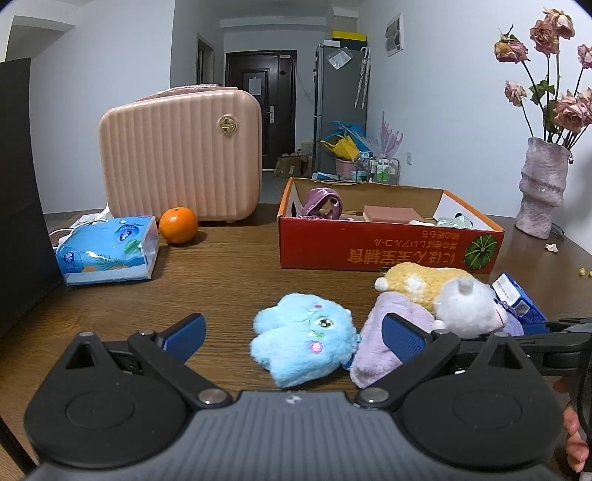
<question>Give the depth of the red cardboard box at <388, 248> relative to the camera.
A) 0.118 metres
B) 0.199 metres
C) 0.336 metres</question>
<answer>C)</answer>
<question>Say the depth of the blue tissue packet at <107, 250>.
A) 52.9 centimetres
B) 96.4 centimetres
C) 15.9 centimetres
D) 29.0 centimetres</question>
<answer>D)</answer>
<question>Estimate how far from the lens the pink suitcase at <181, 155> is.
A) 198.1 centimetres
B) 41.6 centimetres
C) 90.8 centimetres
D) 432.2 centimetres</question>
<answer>B)</answer>
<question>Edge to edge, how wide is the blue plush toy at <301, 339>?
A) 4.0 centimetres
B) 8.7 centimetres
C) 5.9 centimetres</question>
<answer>B)</answer>
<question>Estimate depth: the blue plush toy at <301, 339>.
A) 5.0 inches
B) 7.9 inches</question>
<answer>B)</answer>
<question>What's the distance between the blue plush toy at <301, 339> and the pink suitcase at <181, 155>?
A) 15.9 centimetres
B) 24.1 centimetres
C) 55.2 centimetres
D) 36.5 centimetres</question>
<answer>D)</answer>
